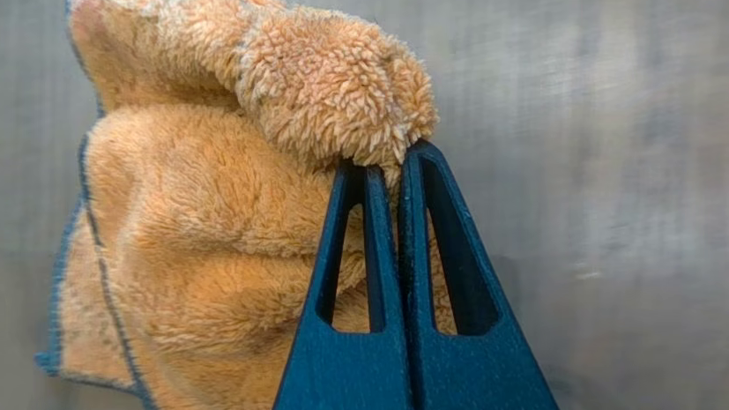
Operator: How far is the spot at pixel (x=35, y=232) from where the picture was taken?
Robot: 228 mm or so.
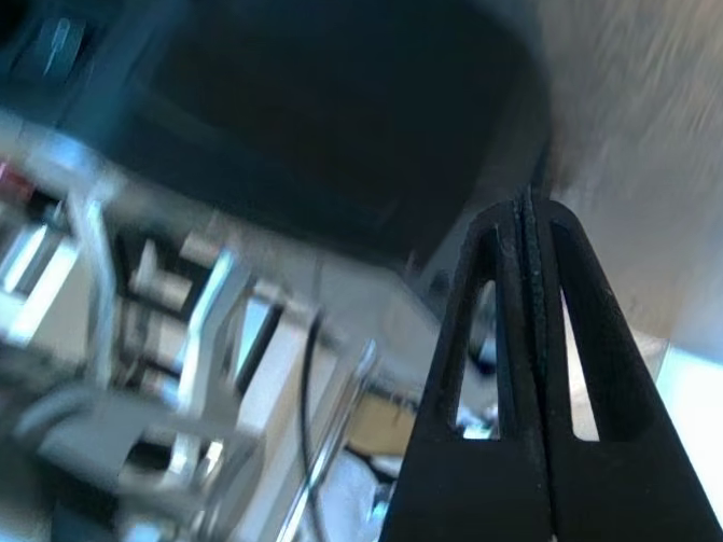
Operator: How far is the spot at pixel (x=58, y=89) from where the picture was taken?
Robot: 273 mm or so.
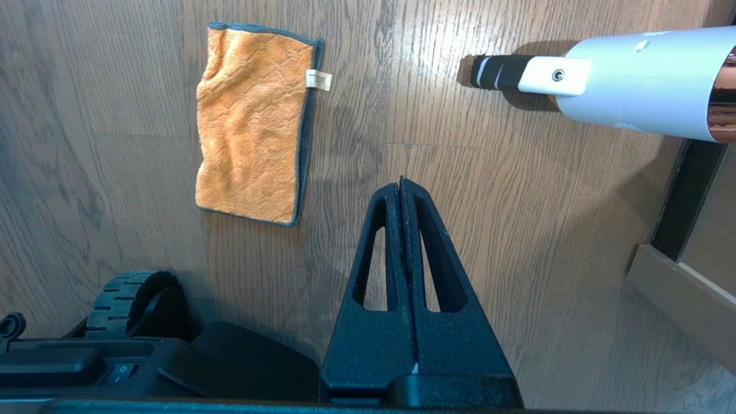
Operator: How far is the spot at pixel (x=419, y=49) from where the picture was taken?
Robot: 427 mm or so.
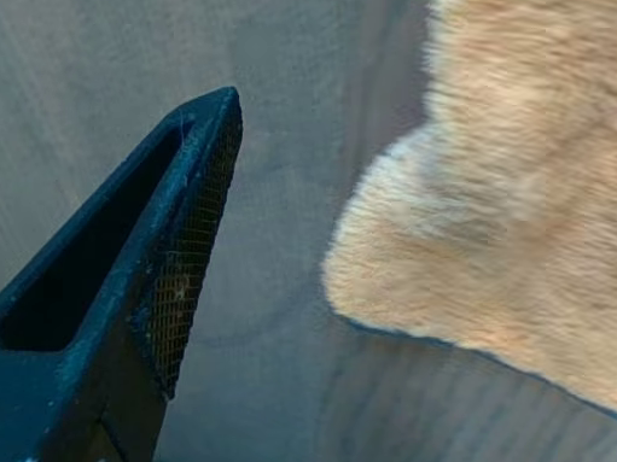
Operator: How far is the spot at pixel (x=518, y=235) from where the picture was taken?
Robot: 187 mm or so.
